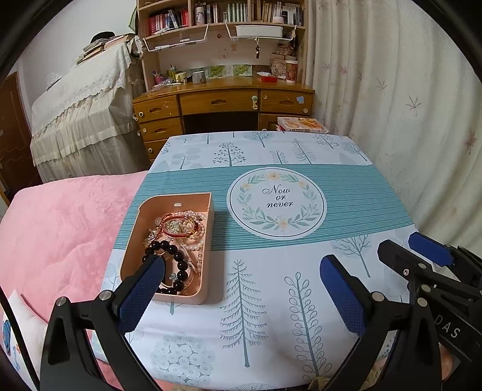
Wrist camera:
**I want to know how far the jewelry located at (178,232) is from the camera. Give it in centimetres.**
The depth is 28.8 cm.

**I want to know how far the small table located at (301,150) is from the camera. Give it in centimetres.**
The depth is 49.6 cm.

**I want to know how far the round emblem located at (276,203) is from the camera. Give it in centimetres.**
The depth is 35.6 cm.

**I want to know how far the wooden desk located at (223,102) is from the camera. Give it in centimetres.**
The depth is 99.4 cm.

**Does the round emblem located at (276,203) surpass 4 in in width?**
Yes

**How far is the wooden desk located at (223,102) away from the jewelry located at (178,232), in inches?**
~38.0 in

